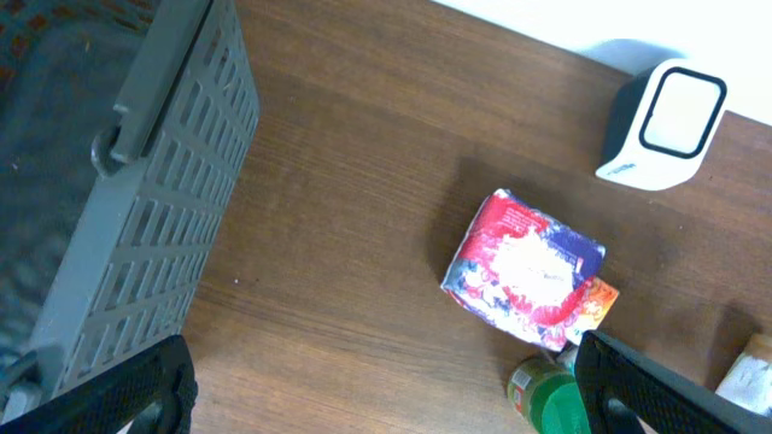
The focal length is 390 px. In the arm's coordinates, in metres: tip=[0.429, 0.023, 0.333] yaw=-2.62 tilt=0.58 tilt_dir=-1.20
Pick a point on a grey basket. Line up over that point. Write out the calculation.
Grey basket: pixel (175, 133)
Where the gripper would land: (355, 282)
Error right in the picture ≈ -0.103 m
Error up in the picture ≈ 0.090 m
Picture right, in the arm's axes = (cos(yaw), sin(yaw)) = (cos(-2.62), sin(-2.62)) = (-0.867, -0.498)
Picture up, in the arm's axes = (-sin(yaw), cos(yaw)) = (0.498, -0.867)
Move = error right * picture right + error up * picture up = -0.103 * (-0.867, -0.498) + 0.090 * (0.498, -0.867) = (0.134, -0.027) m
Target = tip + move = (0.429, 0.023) + (0.134, -0.027) = (0.563, -0.004) m
Distance to move = sqrt(0.134^2 + (-0.027)^2) = 0.137 m
Lined up before the move (within 0.02 m)? 0.137 >= 0.02, so no
